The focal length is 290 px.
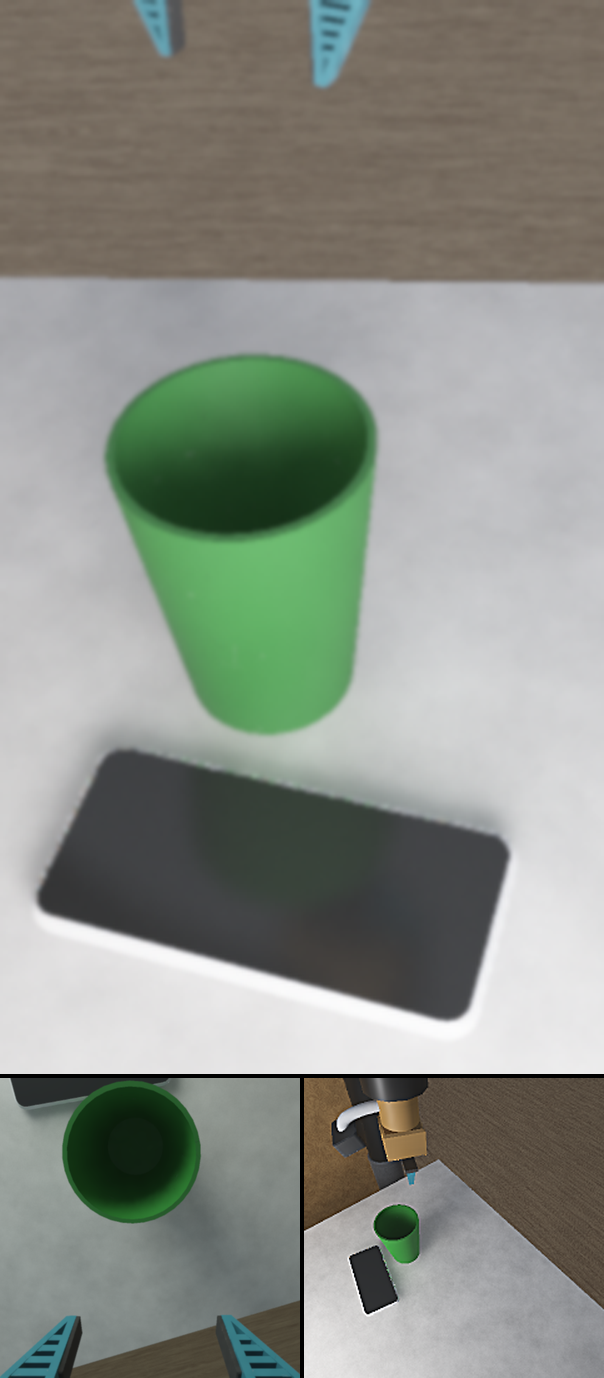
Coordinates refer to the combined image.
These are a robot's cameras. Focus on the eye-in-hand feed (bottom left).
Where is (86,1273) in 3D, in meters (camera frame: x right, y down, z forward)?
(-0.075, 0.053, 0.331)

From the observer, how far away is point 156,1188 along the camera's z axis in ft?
0.77

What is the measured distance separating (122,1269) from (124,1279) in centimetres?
1.4

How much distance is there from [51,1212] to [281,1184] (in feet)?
0.80

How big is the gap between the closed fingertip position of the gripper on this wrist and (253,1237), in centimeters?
25.7

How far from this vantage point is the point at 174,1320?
355mm

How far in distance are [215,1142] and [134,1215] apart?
0.460ft

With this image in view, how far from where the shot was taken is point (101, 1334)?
0.36 meters

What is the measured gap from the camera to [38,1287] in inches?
13.21

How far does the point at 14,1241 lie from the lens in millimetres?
316

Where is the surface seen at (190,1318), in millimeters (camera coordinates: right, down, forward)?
(49, 111, 355)

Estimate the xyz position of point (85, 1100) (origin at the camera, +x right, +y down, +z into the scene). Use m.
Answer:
(-0.038, -0.075, 0.167)

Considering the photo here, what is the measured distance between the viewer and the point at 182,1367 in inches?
50.47

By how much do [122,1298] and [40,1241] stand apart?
0.12 meters

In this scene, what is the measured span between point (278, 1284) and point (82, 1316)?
0.24 meters

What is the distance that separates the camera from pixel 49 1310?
13.63 inches

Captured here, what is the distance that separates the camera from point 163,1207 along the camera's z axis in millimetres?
195

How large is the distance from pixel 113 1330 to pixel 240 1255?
0.18m

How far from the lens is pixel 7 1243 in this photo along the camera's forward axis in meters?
0.32
